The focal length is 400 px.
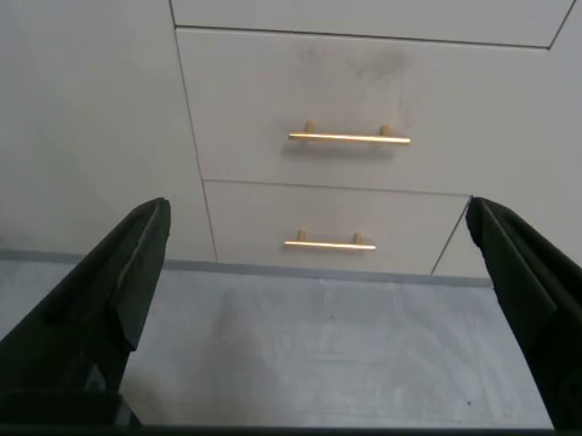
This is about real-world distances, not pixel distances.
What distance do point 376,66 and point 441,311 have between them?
51.7 centimetres

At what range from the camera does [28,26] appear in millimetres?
444

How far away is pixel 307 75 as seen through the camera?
1.581 ft

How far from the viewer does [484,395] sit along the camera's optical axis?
68.1 centimetres

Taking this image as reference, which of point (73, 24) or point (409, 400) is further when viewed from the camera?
point (409, 400)

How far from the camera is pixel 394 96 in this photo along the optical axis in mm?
501

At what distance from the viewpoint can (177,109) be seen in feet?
1.728

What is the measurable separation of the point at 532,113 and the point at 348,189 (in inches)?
10.66

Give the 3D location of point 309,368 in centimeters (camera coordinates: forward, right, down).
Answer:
(69.8, 3.3, 26.6)

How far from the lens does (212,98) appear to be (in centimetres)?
51.0

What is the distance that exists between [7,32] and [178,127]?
21.5cm

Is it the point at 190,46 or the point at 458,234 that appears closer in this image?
the point at 190,46

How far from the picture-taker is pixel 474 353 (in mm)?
726

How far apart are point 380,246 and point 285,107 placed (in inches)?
13.94

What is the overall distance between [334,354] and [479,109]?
0.468m

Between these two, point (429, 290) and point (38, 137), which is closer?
point (38, 137)

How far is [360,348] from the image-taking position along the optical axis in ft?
2.372

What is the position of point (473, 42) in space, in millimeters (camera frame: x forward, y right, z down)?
(449, 208, -200)

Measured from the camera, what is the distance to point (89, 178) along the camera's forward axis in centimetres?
63.2

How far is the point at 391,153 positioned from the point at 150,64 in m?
0.341

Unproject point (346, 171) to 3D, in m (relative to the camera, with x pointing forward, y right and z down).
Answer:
(0.602, 0.084, -0.071)
